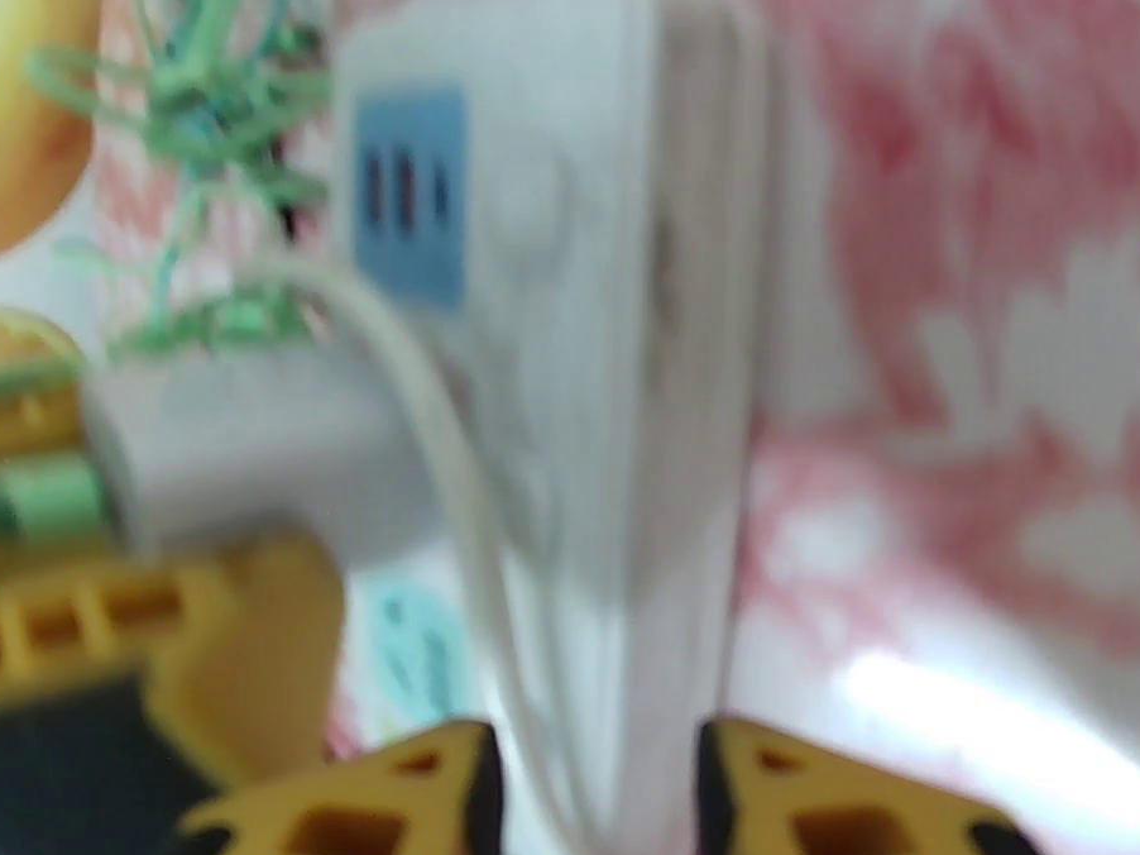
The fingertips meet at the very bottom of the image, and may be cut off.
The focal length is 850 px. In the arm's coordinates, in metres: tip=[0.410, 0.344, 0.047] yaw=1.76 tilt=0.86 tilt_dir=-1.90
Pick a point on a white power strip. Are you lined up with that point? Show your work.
White power strip: at (552, 142)
Spot straight below the gripper: (815, 651)
Gap right in the picture ≈ -0.019 m
Gap up in the picture ≈ 0.073 m
Picture right, in the arm's axes = (cos(yaw), sin(yaw)) = (cos(1.76), sin(1.76)) = (-0.188, 0.982)
Picture up, in the arm's axes = (-sin(yaw), cos(yaw)) = (-0.982, -0.188)
Move = gap right · picture right + gap up · picture up = -0.019 · (-0.188, 0.982) + 0.073 · (-0.982, -0.188) = (-0.068, -0.032) m
New position = tip + move = (0.410, 0.344) + (-0.068, -0.032) = (0.342, 0.312) m
Distance to move = √((-0.068)² + (-0.032)²) = 0.075 m
Lined up (within 0.02 m)? 0.075 ≥ 0.02, so no
